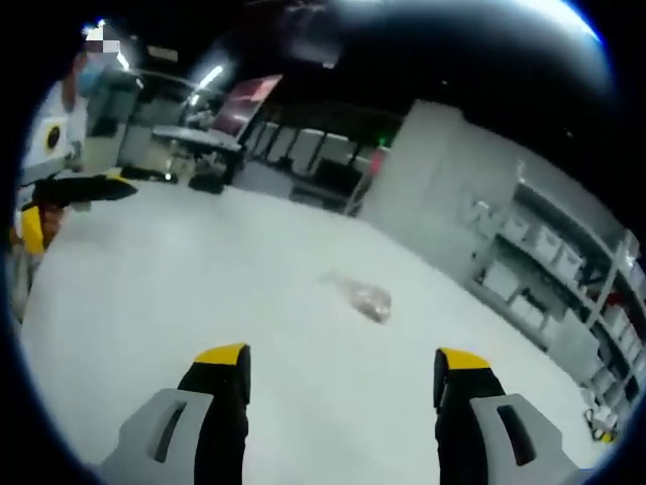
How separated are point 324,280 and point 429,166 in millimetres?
2713

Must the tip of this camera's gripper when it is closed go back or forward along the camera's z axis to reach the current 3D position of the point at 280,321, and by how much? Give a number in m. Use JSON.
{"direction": "forward", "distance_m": 0.081}

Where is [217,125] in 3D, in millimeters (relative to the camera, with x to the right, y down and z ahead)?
(-423, -443, 577)

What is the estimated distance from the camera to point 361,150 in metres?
3.38

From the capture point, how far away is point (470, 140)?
2.24 m

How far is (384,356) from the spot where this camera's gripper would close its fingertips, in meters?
0.13

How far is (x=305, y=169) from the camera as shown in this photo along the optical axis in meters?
3.95

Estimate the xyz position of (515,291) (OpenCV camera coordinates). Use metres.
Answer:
(1.960, 0.448, 1.706)

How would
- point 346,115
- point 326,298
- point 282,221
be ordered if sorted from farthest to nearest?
point 346,115
point 282,221
point 326,298

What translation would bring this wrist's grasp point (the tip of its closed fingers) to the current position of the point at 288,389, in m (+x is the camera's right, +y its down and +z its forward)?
(-0.049, 0.054, 0.012)

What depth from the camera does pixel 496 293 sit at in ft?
5.95

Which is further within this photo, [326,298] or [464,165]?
[464,165]

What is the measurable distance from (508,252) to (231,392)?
2917 millimetres

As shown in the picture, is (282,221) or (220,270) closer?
(220,270)

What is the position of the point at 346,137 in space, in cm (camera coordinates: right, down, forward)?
(18.4, -205.7, 351.8)

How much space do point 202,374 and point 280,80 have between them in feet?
2.18

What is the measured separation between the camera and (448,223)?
2475 millimetres

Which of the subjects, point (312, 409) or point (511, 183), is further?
point (511, 183)

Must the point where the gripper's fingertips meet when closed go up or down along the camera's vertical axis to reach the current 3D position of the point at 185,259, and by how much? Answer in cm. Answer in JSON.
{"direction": "up", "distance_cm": 4.5}

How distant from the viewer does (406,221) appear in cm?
267.0

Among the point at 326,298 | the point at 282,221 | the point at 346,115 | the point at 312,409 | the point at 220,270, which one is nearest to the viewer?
the point at 312,409

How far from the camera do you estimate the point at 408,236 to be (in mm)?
2666

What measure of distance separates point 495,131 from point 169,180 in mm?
3413

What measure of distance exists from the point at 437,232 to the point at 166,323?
2836 mm

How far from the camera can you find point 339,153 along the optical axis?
3.63 m

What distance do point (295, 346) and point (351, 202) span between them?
289.2 cm

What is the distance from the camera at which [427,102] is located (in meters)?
2.41
